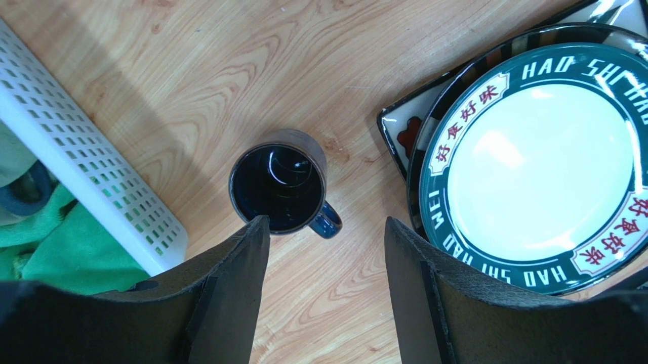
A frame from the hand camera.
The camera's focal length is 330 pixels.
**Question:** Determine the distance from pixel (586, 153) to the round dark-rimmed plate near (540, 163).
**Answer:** 0.036 meters

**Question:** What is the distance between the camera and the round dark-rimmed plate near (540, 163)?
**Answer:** 0.263 meters

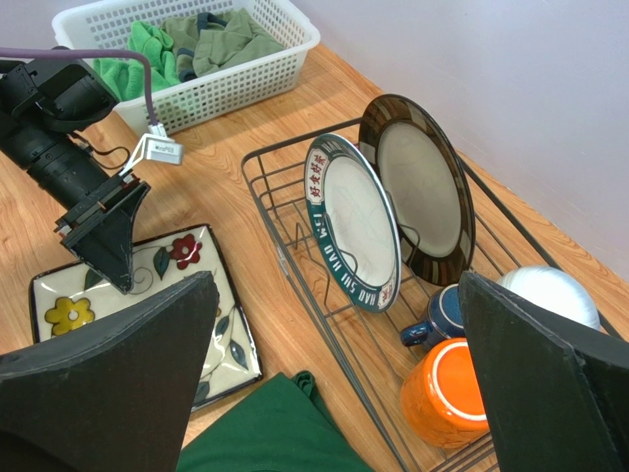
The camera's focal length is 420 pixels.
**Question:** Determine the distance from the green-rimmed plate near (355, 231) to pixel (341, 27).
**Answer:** 0.473 meters

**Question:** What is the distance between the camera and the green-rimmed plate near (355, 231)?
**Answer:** 0.474 meters

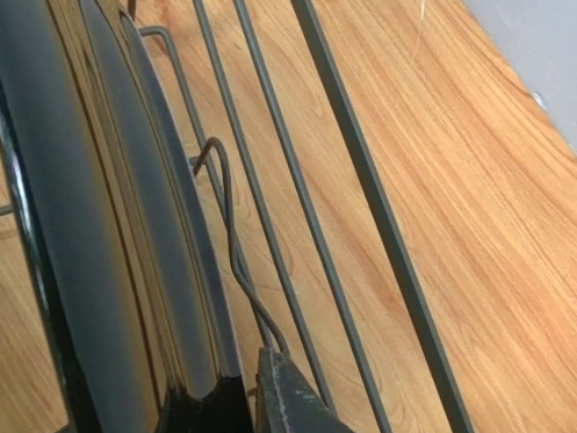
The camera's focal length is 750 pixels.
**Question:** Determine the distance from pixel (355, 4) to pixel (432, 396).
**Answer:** 0.184 meters

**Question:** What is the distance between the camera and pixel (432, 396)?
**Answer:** 0.320 meters

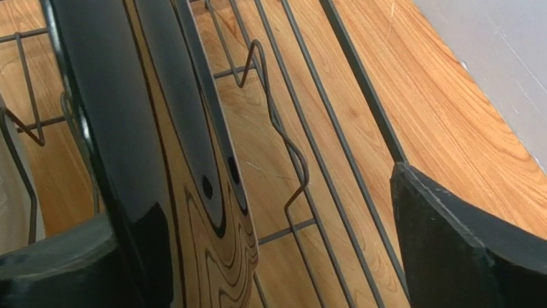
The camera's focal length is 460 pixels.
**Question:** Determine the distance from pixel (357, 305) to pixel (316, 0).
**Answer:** 0.217 meters

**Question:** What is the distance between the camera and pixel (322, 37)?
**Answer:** 0.335 meters

